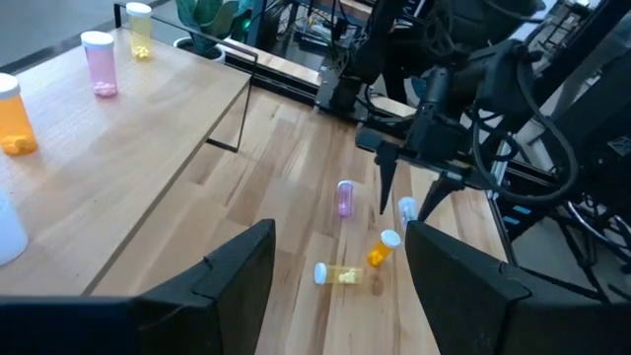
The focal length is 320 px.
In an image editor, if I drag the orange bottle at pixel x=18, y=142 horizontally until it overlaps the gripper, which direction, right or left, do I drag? right
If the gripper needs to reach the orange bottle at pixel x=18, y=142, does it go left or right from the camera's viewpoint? left
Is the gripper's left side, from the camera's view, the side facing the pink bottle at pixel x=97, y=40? yes
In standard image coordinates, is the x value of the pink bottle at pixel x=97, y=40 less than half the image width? yes
